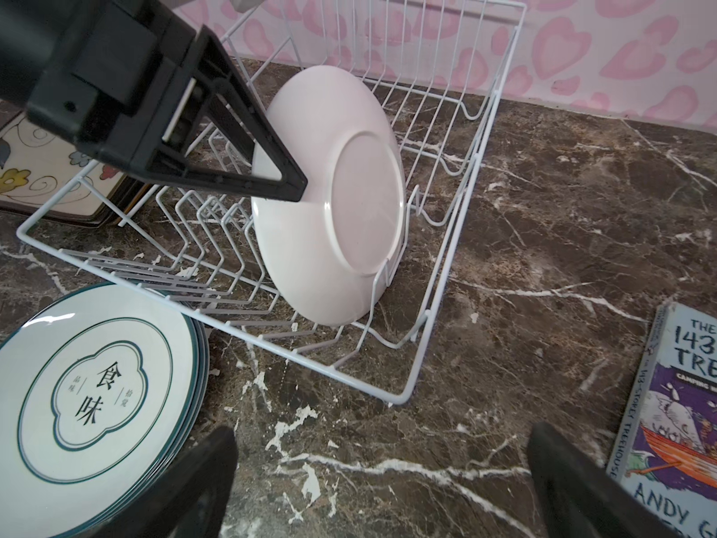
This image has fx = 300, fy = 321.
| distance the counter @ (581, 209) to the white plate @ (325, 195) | 331 mm |
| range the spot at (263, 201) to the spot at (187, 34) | 80 mm |
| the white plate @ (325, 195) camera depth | 211 mm |
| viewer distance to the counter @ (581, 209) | 351 mm |
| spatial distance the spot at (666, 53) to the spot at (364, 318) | 513 mm |
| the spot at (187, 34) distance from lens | 136 mm |
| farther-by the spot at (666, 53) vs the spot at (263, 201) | 178 mm |
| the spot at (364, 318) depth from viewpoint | 319 mm |
